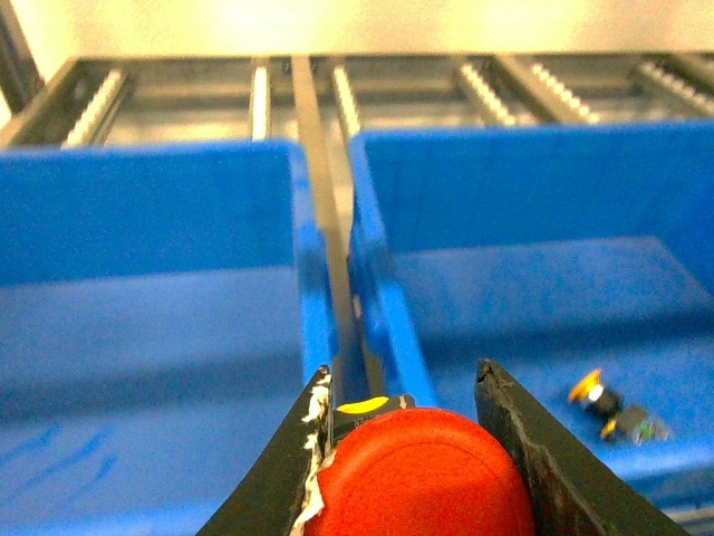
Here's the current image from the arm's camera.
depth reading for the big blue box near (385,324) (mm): 271
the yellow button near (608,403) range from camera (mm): 392
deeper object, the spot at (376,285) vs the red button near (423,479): spot at (376,285)
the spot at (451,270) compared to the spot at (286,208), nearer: spot at (286,208)
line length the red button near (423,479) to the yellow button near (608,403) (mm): 391
